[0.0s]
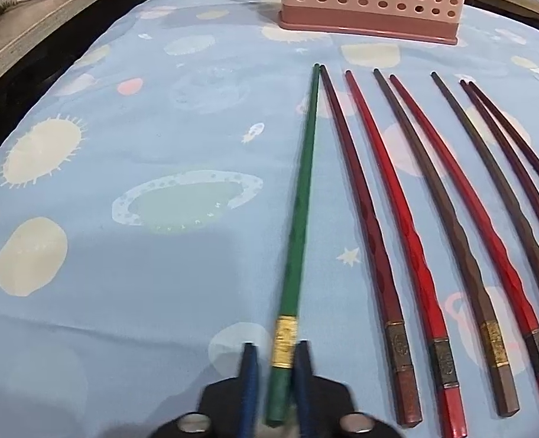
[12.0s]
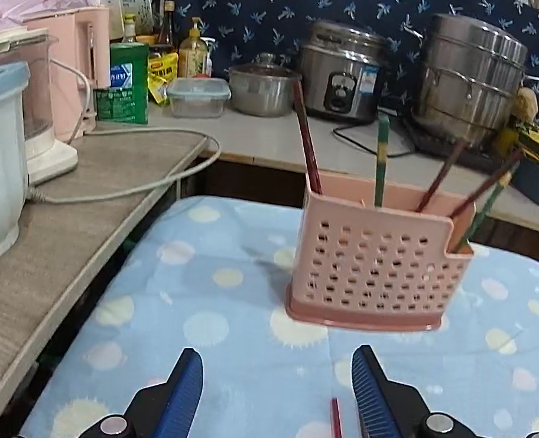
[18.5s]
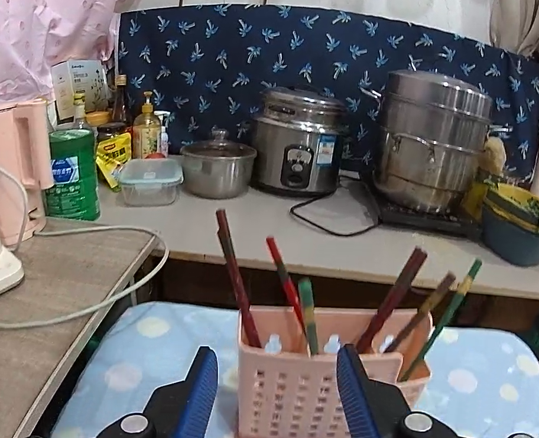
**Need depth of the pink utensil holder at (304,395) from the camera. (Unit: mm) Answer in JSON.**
{"result_mm": 285}

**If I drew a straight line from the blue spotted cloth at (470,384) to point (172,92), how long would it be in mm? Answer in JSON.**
{"result_mm": 1136}

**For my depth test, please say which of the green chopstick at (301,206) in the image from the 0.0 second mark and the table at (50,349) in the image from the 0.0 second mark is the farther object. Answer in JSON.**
{"result": "green chopstick"}

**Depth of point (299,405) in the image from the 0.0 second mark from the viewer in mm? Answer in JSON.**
{"result_mm": 91}

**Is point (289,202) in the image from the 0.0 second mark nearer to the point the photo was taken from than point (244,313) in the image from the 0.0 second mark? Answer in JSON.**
{"result": false}

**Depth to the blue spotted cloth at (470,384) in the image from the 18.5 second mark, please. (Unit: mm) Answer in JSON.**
{"result_mm": 411}

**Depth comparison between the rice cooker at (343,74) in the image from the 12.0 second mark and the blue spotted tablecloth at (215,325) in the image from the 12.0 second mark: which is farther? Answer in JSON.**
{"result": "rice cooker"}

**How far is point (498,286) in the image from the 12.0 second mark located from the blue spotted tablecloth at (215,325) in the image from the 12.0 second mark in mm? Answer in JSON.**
{"result_mm": 415}

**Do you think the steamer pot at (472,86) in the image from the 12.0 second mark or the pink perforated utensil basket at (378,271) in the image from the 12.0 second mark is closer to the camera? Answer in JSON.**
{"result": "pink perforated utensil basket"}

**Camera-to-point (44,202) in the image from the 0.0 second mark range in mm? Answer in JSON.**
{"result_mm": 177}

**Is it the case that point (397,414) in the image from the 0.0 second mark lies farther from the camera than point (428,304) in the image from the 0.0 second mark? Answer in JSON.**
{"result": false}

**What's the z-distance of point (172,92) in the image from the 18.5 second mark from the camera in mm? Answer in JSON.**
{"result_mm": 1126}

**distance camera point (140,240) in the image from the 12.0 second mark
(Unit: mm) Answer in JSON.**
{"result_mm": 475}

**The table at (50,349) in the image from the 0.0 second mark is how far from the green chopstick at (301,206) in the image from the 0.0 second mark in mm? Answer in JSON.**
{"result_mm": 128}

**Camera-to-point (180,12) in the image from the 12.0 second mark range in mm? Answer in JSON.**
{"result_mm": 1078}

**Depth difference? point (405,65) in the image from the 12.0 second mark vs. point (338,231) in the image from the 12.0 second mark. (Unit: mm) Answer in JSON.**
{"result_mm": 739}

